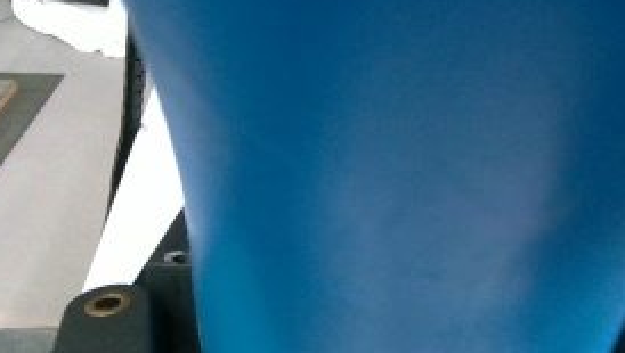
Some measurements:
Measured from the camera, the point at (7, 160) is 49.6in away.
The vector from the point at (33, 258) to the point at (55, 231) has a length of 3.1in.
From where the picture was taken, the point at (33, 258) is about 40.7in away.
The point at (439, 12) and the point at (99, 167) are 52.4in apart.
